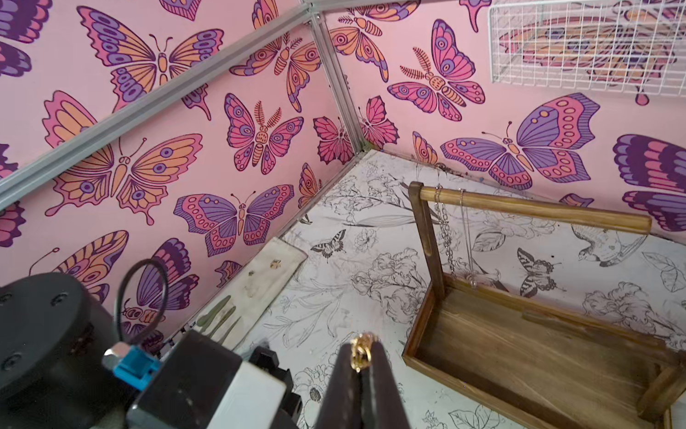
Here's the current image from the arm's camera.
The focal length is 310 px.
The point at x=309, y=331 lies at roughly 0.61 metres from the camera.
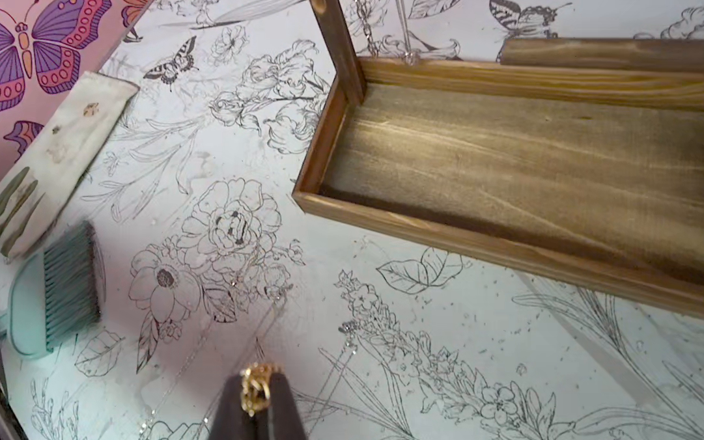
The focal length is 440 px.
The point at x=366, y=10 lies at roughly 0.50 metres from the camera.
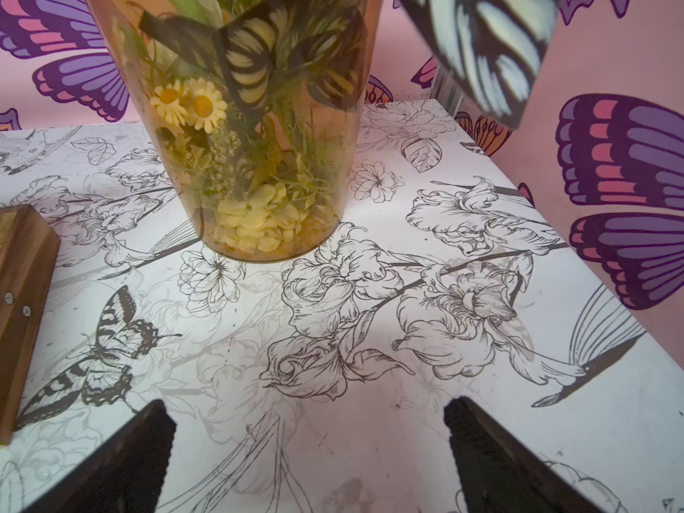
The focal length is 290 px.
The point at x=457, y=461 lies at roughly 0.10 metres from the camera.
